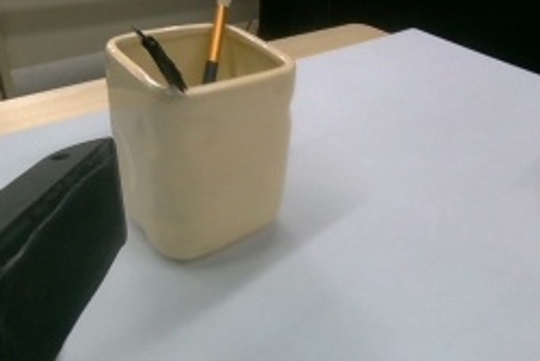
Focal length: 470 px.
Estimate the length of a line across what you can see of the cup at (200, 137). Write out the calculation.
Real size ≈ 13.6 cm
Endpoints: (200, 24), (200, 256)
Apparent size = 256 - 24 = 232 px
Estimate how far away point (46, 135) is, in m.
0.36
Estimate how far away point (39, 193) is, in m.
0.07
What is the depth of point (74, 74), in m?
1.65
